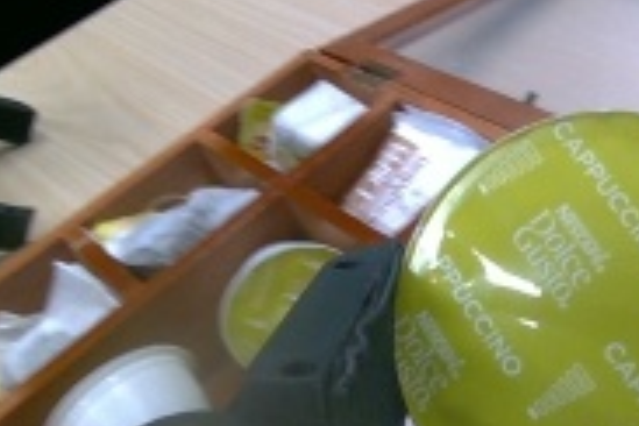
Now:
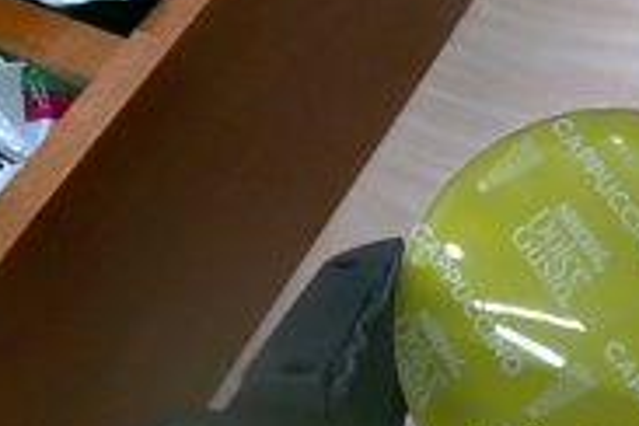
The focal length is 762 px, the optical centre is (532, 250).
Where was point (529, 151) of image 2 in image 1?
moved
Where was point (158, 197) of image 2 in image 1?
out of view
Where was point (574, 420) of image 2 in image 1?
moved
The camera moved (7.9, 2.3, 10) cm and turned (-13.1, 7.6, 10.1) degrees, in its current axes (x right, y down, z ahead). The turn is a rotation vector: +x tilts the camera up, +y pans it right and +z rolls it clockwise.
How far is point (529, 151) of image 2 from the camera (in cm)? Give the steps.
Same point in image 1: it moved, so can't triangulate
Depth by eye ≈ 8.6 cm
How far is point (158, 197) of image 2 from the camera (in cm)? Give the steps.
Same point in image 1: out of view, so can't triangulate
Depth by eye ≈ 10.7 cm
